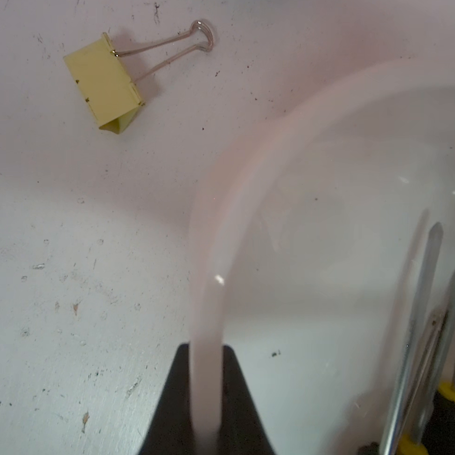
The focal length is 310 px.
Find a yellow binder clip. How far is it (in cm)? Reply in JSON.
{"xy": [105, 82], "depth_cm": 19.6}
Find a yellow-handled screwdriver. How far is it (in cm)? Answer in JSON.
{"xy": [444, 438], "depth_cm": 16.6}
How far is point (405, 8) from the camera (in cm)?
22.4
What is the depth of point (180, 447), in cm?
6.2
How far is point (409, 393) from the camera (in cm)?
16.7
